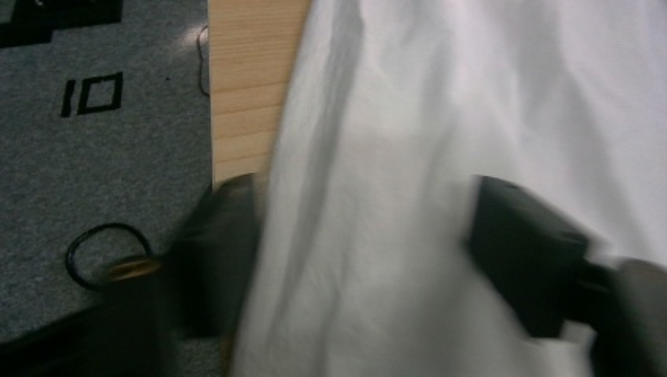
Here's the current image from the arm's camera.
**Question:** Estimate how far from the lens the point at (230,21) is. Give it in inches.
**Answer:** 5.8

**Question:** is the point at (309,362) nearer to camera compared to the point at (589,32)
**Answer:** yes

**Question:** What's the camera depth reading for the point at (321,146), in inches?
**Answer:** 4.7

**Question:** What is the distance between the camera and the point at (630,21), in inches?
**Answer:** 5.8

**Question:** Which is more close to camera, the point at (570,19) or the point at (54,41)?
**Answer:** point at (570,19)

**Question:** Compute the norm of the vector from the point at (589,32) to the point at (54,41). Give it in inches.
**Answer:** 48.2

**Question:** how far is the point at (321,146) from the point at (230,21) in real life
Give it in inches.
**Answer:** 3.0

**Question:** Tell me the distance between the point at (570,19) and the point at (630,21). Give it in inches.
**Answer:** 1.0

